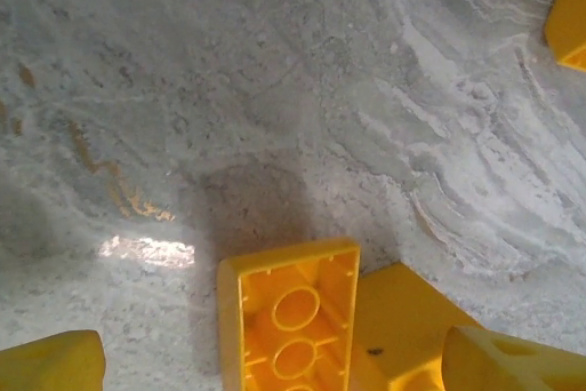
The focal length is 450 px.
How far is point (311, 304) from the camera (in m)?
0.113
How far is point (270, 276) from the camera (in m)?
0.106
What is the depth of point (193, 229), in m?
0.116
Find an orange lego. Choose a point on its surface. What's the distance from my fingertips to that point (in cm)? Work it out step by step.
Where the fingertips would meet: at (271, 353), depth ≈ 9.3 cm
Orange lego: at (286, 298), depth ≈ 11.2 cm
Ahead = object depth − fingertip depth = 11.2 − 9.3 = 1.9 cm
Right of the fingertips ≈ 0.4 cm
Down from the fingertips ≈ -0.7 cm
Straight-line distance = √(ahead² + right² + down²) = √(1.9² + 0.4² + (-0.7)²) = 2.1 cm
